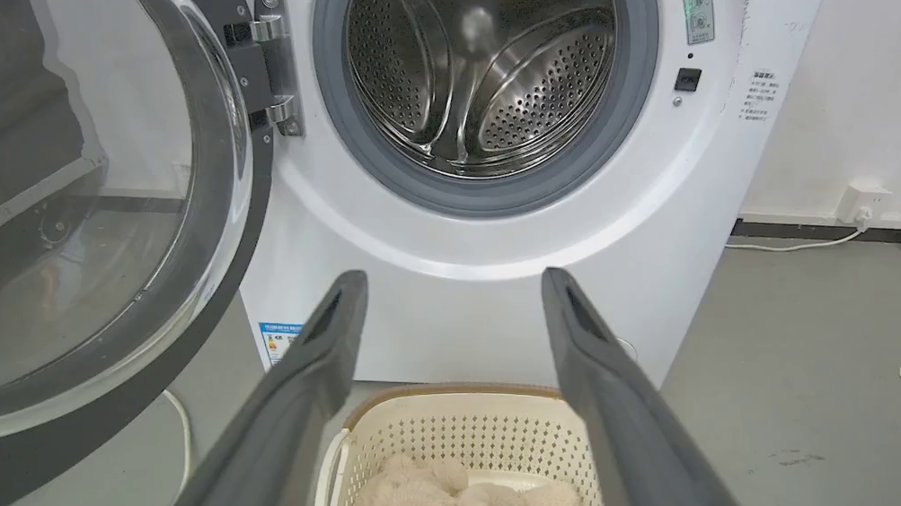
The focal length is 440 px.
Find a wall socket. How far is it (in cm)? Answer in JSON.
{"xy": [867, 195], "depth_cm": 101.7}
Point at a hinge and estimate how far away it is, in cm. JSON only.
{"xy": [272, 15], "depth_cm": 41.1}
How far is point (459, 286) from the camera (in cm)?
56.3
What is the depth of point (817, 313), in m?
0.88
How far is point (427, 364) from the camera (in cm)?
64.7
